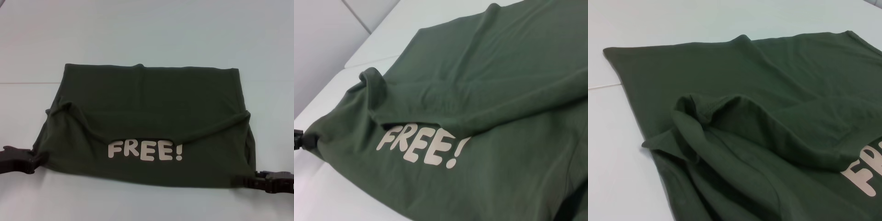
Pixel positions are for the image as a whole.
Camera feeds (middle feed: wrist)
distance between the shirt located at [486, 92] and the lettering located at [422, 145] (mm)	109
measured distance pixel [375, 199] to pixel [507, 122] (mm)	186
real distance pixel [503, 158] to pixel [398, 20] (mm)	774
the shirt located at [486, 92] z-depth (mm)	365
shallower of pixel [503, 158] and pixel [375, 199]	pixel [503, 158]
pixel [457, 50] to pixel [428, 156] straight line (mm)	231
